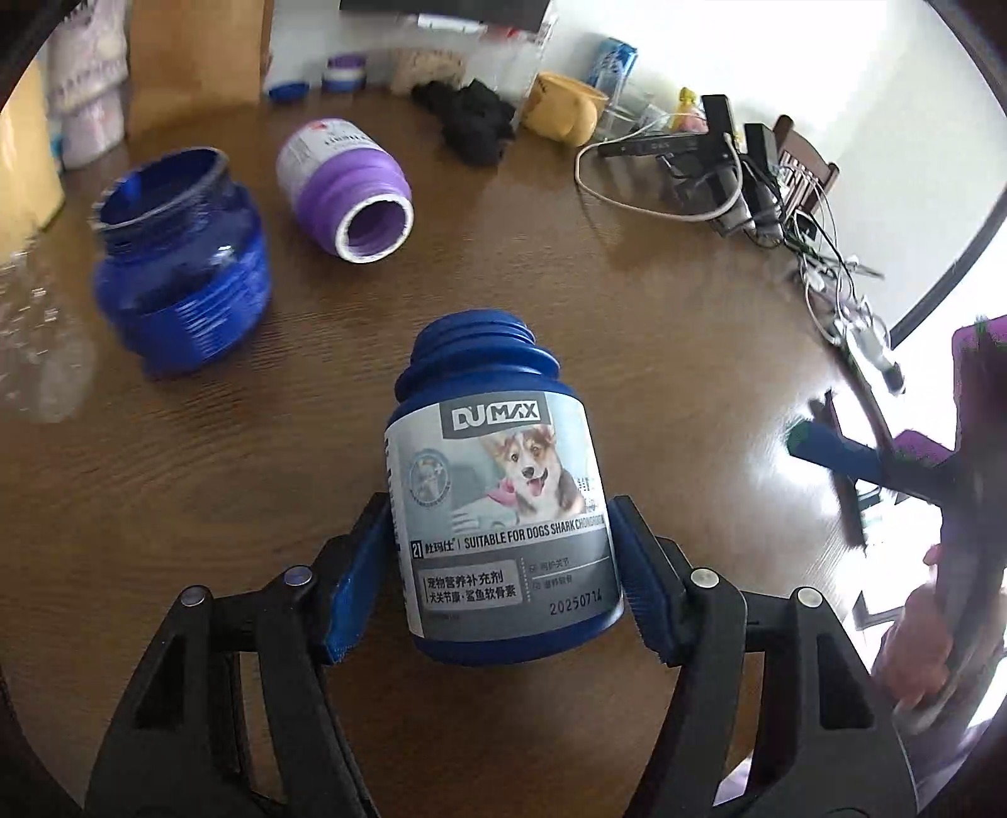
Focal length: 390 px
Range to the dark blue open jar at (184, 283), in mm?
The camera is 99 mm from the dark blue open jar at (184, 283).
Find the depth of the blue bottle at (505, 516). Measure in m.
Roughly 0.084 m from the viewpoint.
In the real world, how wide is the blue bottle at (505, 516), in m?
I'd put it at 0.054 m.
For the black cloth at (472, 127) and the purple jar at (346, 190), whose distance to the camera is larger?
The black cloth is the farther one.
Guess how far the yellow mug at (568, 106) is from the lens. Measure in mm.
Its depth is about 343 mm.
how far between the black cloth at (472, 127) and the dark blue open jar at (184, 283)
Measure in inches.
Approximately 11.2 in.
